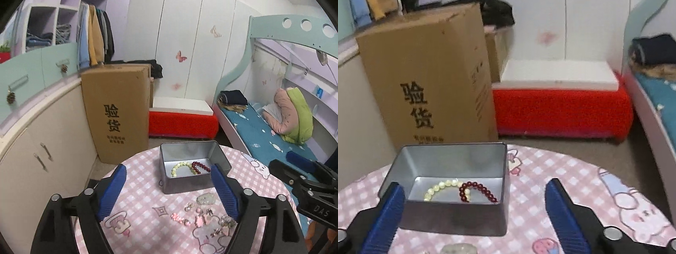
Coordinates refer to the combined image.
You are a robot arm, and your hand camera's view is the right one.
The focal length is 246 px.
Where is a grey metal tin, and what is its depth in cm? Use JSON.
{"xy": [453, 221], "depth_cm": 25.9}
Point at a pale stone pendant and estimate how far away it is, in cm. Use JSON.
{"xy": [460, 253], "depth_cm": 25.0}
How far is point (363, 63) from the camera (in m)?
0.957
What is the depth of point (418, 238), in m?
0.280
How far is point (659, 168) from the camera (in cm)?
77.0
